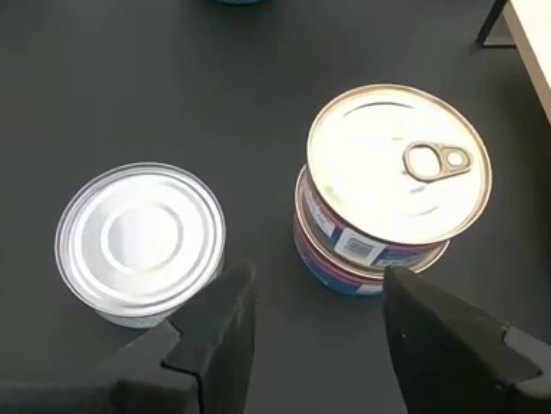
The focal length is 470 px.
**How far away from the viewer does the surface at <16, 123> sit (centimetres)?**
30.0

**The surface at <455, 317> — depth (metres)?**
0.077

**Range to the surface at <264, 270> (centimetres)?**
26.9

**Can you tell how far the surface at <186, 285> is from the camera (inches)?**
9.0

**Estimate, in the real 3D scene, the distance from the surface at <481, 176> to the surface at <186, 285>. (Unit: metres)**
0.149

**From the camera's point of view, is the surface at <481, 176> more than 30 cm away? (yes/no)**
no

